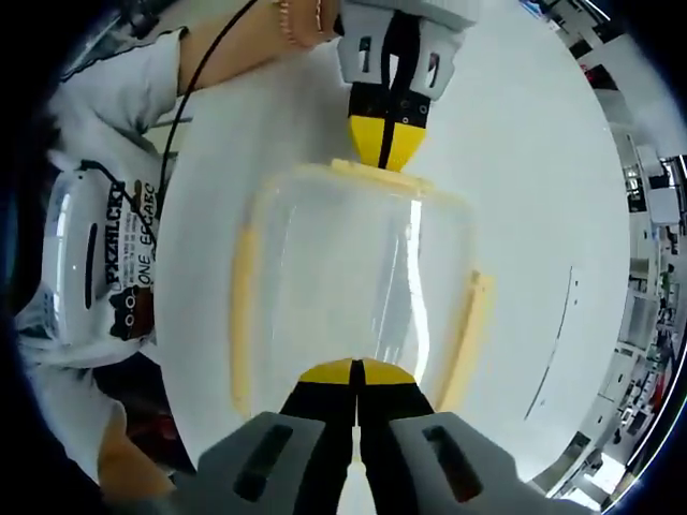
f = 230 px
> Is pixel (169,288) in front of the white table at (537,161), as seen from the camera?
yes
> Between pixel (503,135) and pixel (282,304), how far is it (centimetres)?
It comes to 34.3 cm.
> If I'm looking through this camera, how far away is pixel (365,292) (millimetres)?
The camera is 205 mm from pixel (365,292).
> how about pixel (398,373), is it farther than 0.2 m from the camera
no
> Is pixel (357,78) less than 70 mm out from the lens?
no
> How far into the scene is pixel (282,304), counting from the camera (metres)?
It's 0.196 m away.
